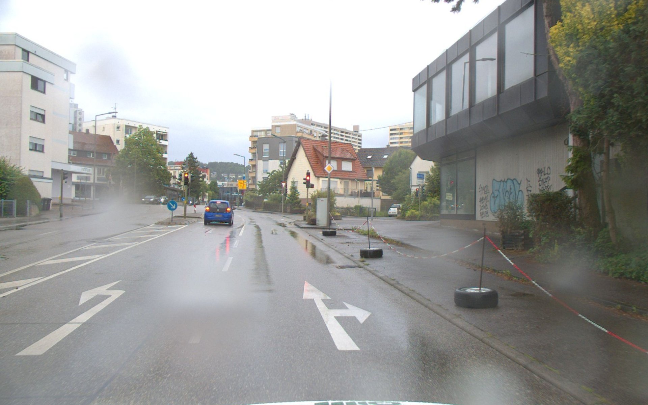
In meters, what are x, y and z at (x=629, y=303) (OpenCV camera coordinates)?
(4.14, 1.37, 7.49)

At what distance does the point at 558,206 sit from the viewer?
13035 mm

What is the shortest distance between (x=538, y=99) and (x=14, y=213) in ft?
111

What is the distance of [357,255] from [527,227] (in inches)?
192

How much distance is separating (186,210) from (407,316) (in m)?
33.0

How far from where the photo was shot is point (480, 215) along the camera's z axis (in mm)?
22704

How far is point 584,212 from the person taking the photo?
508 inches

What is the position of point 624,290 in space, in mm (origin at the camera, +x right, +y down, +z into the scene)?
(4580, 1349, 8454)

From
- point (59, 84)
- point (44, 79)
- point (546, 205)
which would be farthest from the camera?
point (59, 84)

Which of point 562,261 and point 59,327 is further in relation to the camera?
point 562,261

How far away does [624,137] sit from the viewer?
27.9 ft

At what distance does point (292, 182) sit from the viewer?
7200 centimetres

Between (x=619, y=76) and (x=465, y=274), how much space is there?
4.54 metres

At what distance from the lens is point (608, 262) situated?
34.7 ft

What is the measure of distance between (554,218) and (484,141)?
9587 mm

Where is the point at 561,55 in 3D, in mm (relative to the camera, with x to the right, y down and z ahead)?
(4463, -2637, 10458)

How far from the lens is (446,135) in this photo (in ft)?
75.3

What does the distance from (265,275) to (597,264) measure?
22.0 feet

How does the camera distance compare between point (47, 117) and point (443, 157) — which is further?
point (47, 117)

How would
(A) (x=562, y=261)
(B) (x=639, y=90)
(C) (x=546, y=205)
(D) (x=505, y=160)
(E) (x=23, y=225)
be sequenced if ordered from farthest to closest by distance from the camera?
(E) (x=23, y=225), (D) (x=505, y=160), (C) (x=546, y=205), (A) (x=562, y=261), (B) (x=639, y=90)

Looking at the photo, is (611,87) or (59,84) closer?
(611,87)

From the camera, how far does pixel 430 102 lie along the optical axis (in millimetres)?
25329

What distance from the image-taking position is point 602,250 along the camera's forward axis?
455 inches
